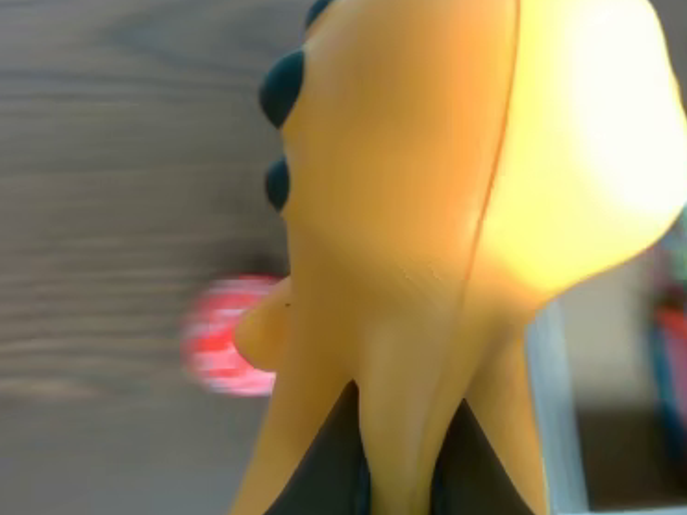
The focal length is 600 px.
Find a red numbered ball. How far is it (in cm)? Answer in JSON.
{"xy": [215, 365], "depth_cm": 31.2}
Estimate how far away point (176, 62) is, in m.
0.432
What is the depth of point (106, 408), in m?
0.333
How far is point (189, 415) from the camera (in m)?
0.337
